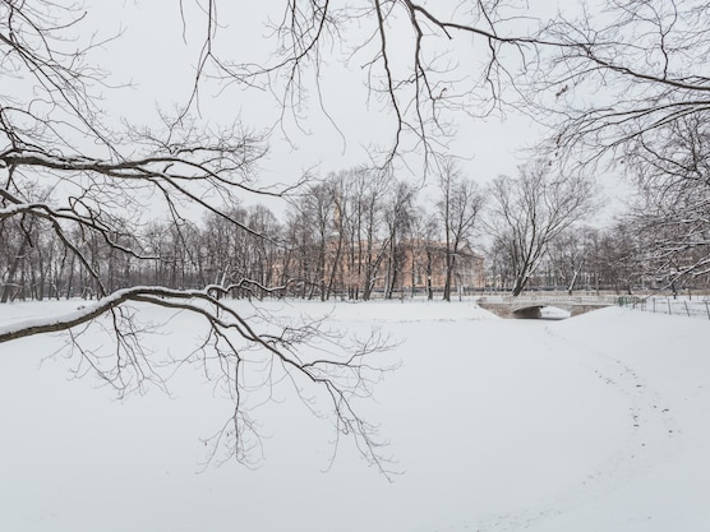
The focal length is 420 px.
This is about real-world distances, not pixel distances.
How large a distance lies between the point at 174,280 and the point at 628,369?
54.8 feet

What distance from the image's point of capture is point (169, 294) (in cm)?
386

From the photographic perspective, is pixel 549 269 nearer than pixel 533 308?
No

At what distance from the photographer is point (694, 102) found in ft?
11.5

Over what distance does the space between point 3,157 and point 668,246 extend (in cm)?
1111

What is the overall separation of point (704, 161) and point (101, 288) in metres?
7.67

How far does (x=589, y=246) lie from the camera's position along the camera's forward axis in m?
50.3

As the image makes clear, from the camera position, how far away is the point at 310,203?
15.7 feet

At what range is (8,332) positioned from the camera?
3.00 metres

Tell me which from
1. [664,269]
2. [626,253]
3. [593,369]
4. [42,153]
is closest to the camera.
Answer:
[42,153]

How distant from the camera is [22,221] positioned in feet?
13.5

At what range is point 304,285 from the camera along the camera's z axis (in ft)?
16.5

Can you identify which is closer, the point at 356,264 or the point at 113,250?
the point at 113,250

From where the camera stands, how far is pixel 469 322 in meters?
27.4

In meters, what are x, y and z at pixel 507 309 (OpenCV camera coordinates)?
(12.04, 3.45, 33.52)

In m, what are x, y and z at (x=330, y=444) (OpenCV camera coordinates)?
(-0.64, 4.49, 10.43)

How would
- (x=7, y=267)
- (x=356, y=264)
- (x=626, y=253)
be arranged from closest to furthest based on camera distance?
(x=7, y=267), (x=626, y=253), (x=356, y=264)

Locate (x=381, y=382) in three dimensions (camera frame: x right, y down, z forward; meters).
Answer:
(0.92, 4.16, 14.96)

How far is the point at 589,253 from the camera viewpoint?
49.8 metres

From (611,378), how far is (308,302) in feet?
63.5

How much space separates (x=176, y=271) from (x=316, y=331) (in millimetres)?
2178

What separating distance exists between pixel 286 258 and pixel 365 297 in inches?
1242

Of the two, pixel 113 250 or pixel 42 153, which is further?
pixel 113 250
